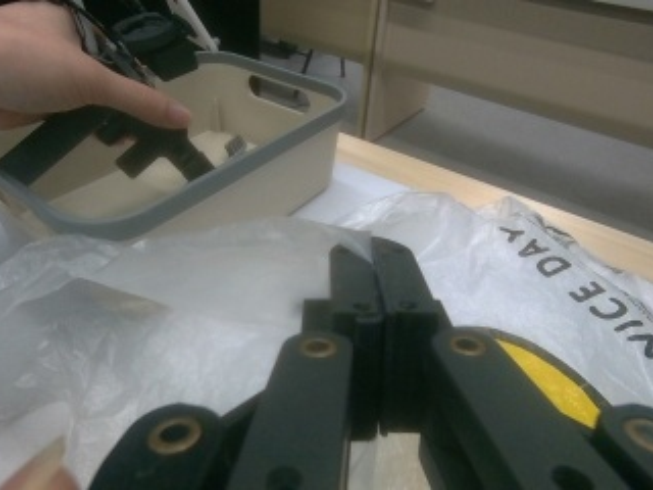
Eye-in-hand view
Question: How much distance separates the camera from the bin at (203, 201)?
Options: 3.2 centimeters | 13.9 centimeters | 28.8 centimeters | 6.7 centimeters
Answer: 28.8 centimeters

Question: How much distance separates the camera from the spot at (415, 150)?
Options: 136.1 centimeters | 286.1 centimeters | 197.3 centimeters
Answer: 197.3 centimeters

Question: How much distance separates the camera from the spot at (503, 319)?
Options: 45.5 centimeters | 6.7 centimeters | 24.1 centimeters | 12.7 centimeters
Answer: 24.1 centimeters

Question: How much distance separates the camera from the spot at (84, 96)?
Options: 18.5 centimeters | 26.1 centimeters | 9.3 centimeters | 13.1 centimeters
Answer: 26.1 centimeters

Question: How much distance separates the camera from the spot at (617, 109)?
Options: 43.6 centimeters | 24.7 centimeters | 135.5 centimeters | 76.9 centimeters
Answer: 135.5 centimeters

Question: How much distance separates the camera from the spot at (517, 43)?
Options: 38.3 centimeters | 270.3 centimeters | 73.4 centimeters | 140.9 centimeters
Answer: 140.9 centimeters

Question: Measure the straight-line distance from the bin at (203, 201) to the spot at (503, 319).
Options: 19.5 centimeters | 27.7 centimeters
Answer: 19.5 centimeters

